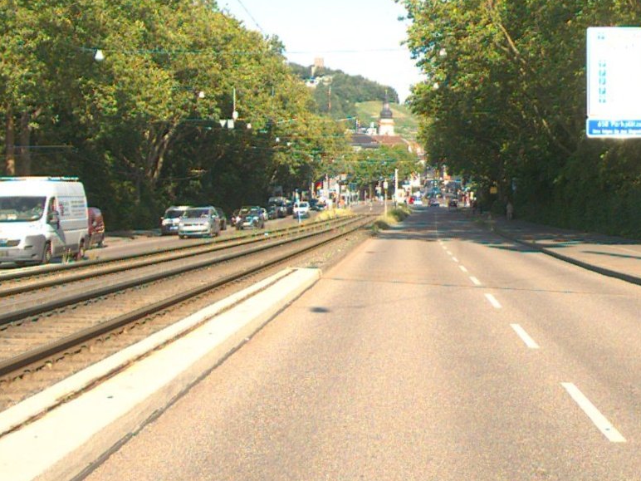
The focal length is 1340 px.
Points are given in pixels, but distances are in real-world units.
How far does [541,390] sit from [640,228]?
40.4 metres

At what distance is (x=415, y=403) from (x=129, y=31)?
192 feet

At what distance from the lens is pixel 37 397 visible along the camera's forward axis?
1029 centimetres

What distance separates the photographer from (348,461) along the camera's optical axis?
8.33 meters

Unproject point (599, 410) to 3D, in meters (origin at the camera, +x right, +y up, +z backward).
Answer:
(2.15, -1.25, -10.23)

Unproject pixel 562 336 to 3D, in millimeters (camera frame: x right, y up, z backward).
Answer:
(2943, -1120, -16165)

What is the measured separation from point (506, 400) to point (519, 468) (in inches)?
117

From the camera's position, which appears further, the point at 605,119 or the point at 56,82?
the point at 56,82

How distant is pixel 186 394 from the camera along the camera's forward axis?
11341mm

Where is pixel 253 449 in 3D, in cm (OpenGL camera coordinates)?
(-42, -127, -875)

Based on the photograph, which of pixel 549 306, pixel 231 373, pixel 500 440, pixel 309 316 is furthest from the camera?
pixel 549 306

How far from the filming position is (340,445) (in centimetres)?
884

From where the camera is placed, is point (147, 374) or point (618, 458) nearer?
point (618, 458)

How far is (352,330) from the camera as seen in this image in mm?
17074

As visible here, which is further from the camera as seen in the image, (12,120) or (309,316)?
(12,120)

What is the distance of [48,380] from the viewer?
11.7 meters

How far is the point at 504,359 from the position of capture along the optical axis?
1374 cm

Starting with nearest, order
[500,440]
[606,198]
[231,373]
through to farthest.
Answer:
[500,440] < [231,373] < [606,198]

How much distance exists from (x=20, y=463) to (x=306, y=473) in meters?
1.61

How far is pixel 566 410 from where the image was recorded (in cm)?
1027

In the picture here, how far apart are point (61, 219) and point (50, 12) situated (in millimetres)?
18652

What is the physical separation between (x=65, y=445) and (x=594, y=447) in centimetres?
330

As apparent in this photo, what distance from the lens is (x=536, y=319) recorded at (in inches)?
738
